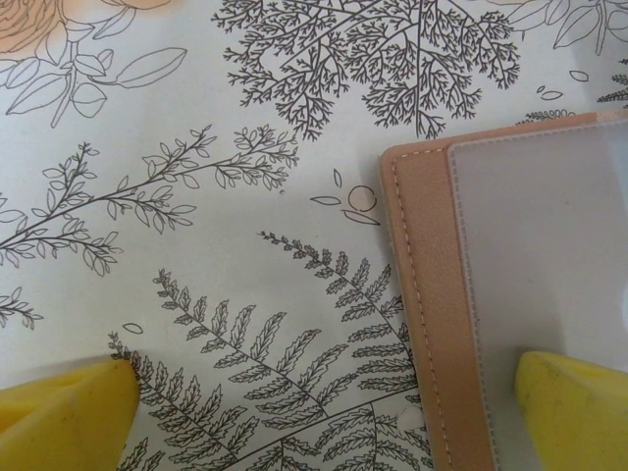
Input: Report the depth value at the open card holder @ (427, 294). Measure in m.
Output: Approx. 0.096 meters.
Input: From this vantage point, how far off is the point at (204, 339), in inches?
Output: Approx. 3.8 inches.
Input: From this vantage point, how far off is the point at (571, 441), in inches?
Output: Approx. 2.9 inches.
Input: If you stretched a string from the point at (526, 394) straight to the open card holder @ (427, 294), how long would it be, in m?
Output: Approx. 0.032 meters.
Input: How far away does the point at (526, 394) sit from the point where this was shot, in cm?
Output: Approx. 8.9 centimeters.
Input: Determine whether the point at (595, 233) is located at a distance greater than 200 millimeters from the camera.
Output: No.
